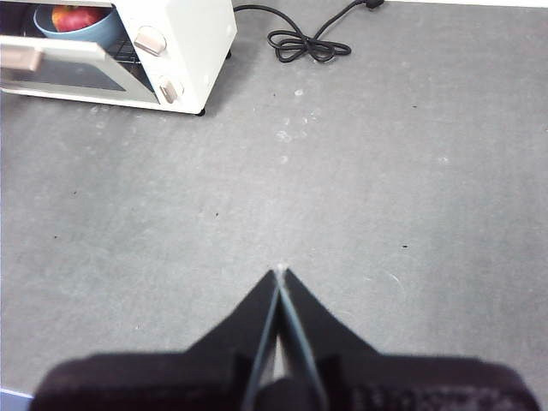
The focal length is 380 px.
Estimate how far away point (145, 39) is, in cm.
47.2
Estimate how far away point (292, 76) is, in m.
0.662
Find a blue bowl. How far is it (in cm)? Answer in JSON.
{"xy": [107, 30], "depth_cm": 51.6}
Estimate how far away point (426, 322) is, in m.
0.432
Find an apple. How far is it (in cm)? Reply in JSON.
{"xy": [67, 17], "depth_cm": 51.6}
